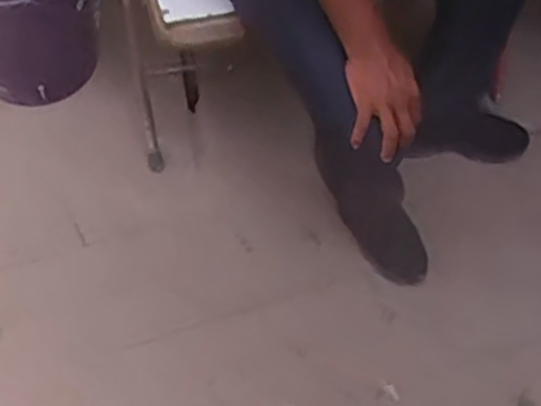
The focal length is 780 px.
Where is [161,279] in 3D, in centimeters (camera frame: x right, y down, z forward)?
(-19.9, 13.9, 142.1)

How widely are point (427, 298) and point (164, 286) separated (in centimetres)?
47.1

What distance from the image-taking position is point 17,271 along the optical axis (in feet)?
4.64

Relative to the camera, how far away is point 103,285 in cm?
141.7

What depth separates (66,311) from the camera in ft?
4.60

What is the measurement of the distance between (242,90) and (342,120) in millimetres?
466

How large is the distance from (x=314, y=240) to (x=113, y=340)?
1.376 feet

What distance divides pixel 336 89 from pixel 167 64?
1.398 ft

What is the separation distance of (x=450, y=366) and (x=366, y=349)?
15.1 centimetres

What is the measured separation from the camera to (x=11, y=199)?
1452 mm

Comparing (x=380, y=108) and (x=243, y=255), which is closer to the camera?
(x=380, y=108)

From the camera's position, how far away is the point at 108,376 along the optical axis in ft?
4.44

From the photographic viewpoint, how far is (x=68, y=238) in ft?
4.71

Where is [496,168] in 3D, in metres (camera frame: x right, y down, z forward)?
(0.435, -0.067, 1.544)

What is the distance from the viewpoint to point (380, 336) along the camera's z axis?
1.39 metres

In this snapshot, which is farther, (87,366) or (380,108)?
(87,366)

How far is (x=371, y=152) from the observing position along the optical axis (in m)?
1.22

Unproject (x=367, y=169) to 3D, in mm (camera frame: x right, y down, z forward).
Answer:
(153, -53, 1256)

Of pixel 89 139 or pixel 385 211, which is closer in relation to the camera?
pixel 385 211

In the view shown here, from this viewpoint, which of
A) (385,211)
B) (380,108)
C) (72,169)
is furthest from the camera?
(72,169)

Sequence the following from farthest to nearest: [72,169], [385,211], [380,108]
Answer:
[72,169]
[385,211]
[380,108]

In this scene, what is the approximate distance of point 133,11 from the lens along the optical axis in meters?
1.35

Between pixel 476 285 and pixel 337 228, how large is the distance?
0.27 m
